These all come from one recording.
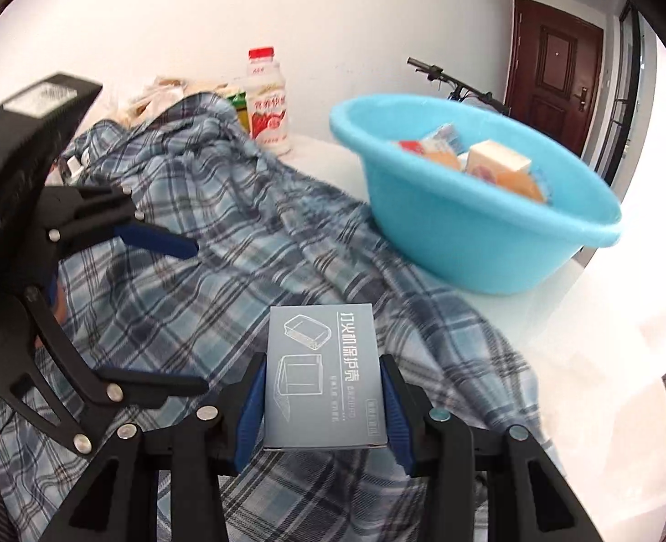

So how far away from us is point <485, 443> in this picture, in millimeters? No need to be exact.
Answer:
Point <485, 443> is at a depth of 62 millimeters.
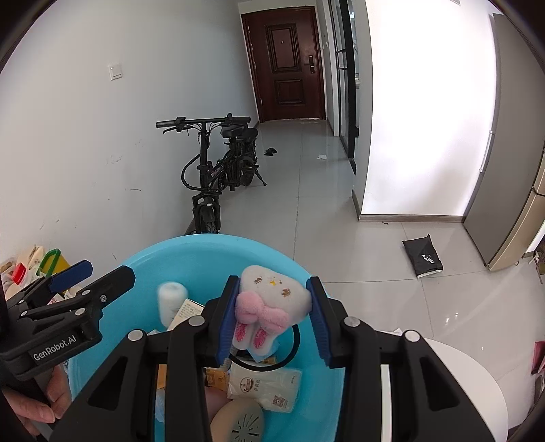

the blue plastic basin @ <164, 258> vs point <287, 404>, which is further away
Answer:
Of the two, the blue plastic basin @ <164, 258> and point <287, 404>, the farther is the blue plastic basin @ <164, 258>.
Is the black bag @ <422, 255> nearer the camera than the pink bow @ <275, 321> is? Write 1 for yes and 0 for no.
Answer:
0
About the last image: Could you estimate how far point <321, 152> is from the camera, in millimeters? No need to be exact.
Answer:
The image puts point <321, 152> at a depth of 2280 millimeters.
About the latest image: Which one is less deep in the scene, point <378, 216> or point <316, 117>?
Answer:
Depth-wise, of point <378, 216> and point <316, 117>, the nearer is point <378, 216>.
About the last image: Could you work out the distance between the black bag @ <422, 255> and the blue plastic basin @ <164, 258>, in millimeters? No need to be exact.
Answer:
Measured in 3D, the distance from the black bag @ <422, 255> to the blue plastic basin @ <164, 258> is 1328 millimeters.
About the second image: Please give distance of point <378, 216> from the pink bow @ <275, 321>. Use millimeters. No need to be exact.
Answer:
Point <378, 216> and the pink bow @ <275, 321> are 1469 millimeters apart.
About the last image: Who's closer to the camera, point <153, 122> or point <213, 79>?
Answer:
Between point <153, 122> and point <213, 79>, the one closer to the camera is point <153, 122>.
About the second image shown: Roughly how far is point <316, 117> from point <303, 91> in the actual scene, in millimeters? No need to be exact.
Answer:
Between point <316, 117> and point <303, 91>, the distance is 543 millimeters.
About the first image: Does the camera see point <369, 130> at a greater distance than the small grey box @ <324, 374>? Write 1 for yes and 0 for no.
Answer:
1
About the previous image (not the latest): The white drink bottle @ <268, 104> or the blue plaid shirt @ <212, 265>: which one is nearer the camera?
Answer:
Checking the white drink bottle @ <268, 104> against the blue plaid shirt @ <212, 265>, the one with less depth is the blue plaid shirt.
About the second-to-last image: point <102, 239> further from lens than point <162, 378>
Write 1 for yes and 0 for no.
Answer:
1
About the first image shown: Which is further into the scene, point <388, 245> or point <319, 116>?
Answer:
Between point <388, 245> and point <319, 116>, the one lying at greater depth is point <319, 116>.
